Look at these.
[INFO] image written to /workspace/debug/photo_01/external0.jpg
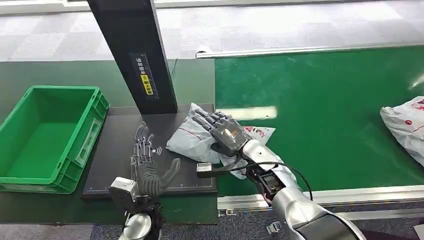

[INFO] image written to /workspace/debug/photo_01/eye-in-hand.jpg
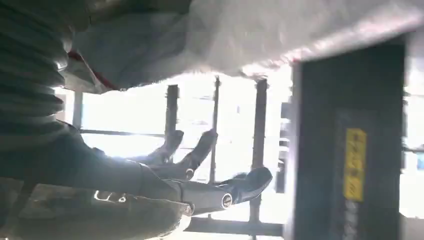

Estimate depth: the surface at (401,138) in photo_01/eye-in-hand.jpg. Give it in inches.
12.5 inches
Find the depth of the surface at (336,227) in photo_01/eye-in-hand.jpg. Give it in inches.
12.2 inches
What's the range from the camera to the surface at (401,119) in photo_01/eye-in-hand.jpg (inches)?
12.6 inches
